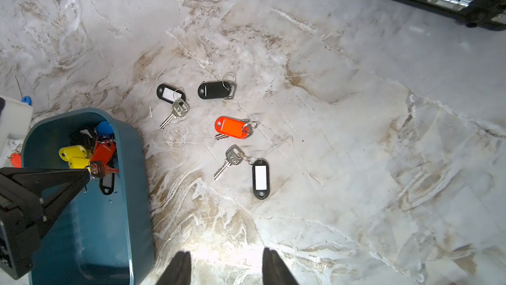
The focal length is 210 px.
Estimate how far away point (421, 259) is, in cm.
23.4
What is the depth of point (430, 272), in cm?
23.2
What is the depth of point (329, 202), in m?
0.26
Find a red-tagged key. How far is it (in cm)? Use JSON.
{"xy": [232, 127], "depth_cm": 28.7}
